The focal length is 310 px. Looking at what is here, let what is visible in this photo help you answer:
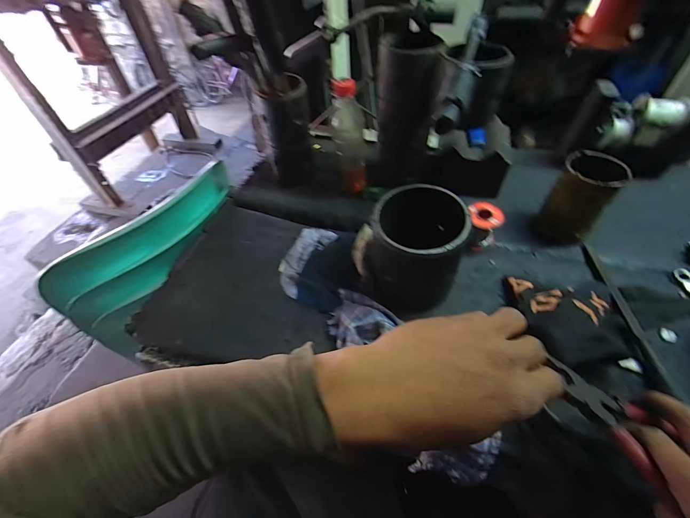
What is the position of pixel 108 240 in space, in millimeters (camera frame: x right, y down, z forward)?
(-352, -28, 464)

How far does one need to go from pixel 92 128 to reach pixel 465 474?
2892 millimetres

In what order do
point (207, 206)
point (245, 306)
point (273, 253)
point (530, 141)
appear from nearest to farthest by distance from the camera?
point (245, 306) → point (273, 253) → point (207, 206) → point (530, 141)

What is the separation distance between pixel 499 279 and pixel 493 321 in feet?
0.867

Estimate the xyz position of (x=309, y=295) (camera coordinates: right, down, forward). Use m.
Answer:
(-0.052, 0.052, 0.454)

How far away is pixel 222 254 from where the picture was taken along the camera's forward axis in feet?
1.667

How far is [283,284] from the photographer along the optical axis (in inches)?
18.64

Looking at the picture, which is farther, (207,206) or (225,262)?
(207,206)

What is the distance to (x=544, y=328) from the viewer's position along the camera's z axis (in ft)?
1.167

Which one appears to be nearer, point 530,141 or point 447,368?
point 447,368

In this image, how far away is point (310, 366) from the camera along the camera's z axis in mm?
186

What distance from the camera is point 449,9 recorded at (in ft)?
1.408

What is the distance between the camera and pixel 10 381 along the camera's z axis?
1591 mm

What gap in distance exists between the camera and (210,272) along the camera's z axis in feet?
1.600

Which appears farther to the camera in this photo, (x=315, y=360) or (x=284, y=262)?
(x=284, y=262)

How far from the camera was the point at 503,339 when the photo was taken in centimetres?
20.5

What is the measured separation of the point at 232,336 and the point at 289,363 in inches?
10.45

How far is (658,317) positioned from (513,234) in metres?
0.231

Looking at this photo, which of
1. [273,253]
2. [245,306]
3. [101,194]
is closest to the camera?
[245,306]

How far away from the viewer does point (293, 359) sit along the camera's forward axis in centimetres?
19.7

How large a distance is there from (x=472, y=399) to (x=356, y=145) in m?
0.451

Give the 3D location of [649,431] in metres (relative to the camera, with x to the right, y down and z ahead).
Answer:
(0.254, 0.143, 0.261)

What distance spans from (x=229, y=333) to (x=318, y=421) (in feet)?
0.972
